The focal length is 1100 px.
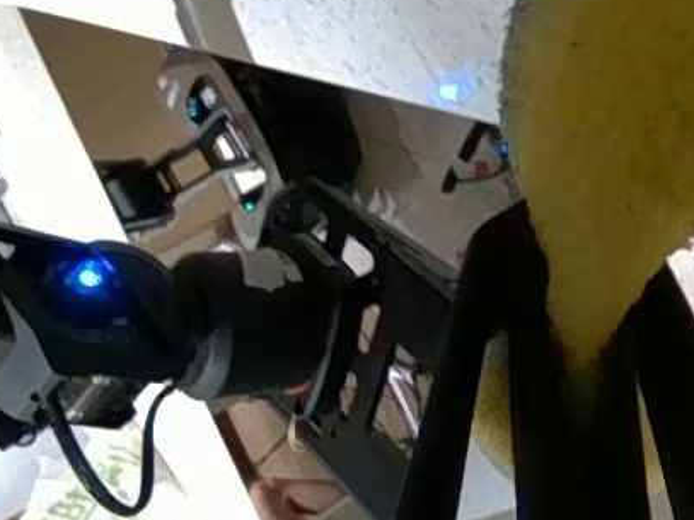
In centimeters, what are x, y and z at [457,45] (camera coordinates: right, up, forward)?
(4.1, 7.8, 40.1)

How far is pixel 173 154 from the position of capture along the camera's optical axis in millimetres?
2640

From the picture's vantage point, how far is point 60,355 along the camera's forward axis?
0.547m

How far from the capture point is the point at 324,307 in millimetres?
638

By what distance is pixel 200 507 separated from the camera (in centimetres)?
157.6

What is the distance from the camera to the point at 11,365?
552 mm

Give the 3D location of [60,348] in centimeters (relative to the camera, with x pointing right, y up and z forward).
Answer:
(-13.6, -4.4, 54.7)

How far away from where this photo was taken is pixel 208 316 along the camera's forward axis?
0.605m

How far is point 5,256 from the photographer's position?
1.794 ft

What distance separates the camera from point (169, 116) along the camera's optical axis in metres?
2.708

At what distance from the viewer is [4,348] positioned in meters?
0.543

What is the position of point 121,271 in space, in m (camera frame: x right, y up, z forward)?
(-0.112, -0.007, 0.572)
